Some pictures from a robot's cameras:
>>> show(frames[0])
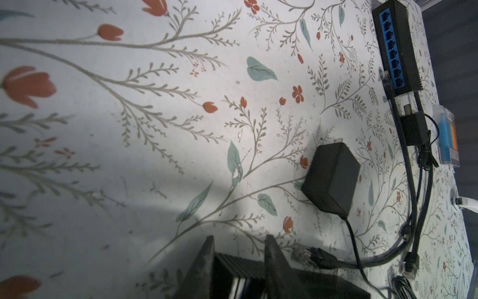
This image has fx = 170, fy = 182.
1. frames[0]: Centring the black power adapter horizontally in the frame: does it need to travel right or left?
Left
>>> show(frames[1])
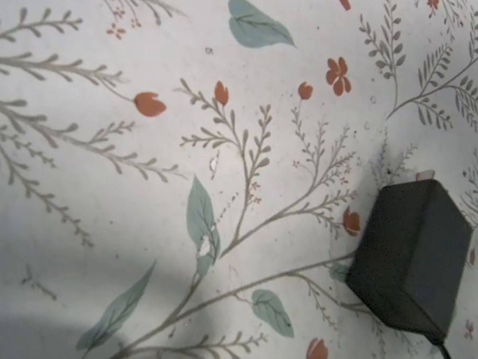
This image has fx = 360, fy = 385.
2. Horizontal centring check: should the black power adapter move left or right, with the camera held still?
Left
